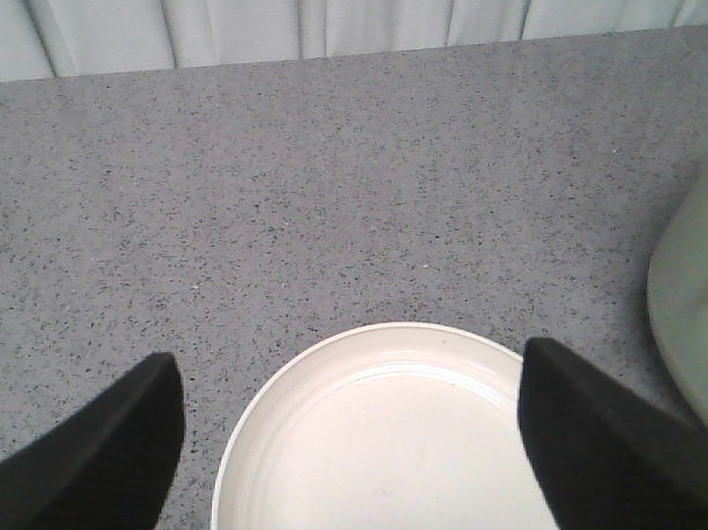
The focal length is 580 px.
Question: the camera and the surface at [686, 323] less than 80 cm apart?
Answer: Yes.

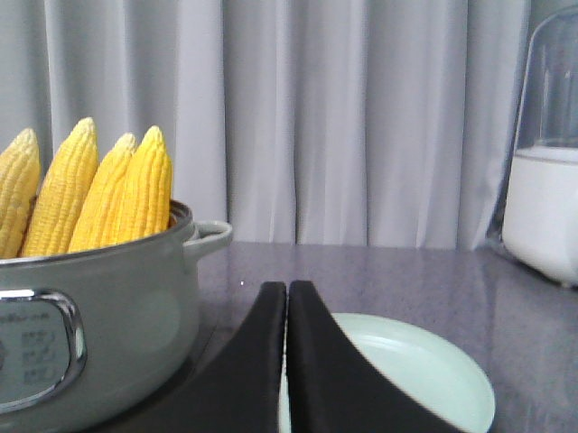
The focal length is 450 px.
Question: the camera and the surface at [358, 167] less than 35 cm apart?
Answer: No.

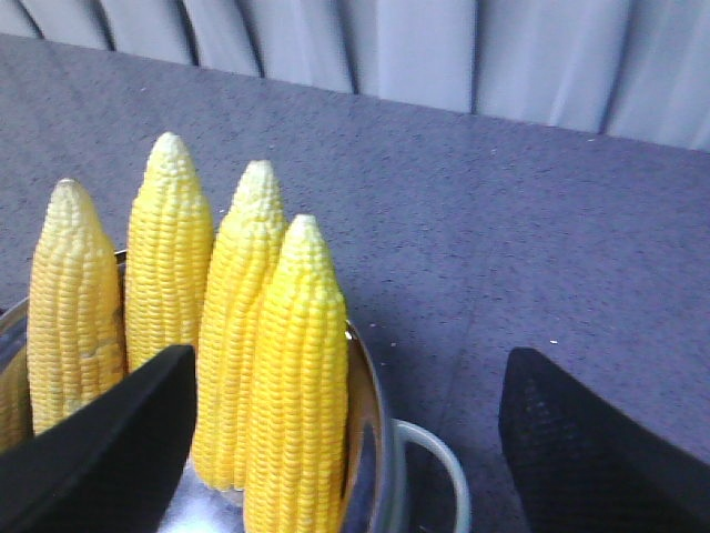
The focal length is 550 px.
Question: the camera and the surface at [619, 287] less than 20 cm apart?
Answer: No.

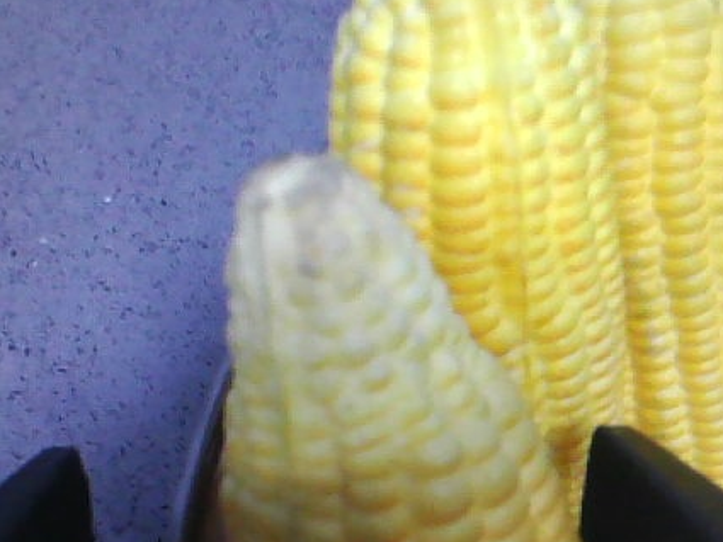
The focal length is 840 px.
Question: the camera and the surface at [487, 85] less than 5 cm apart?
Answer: No.

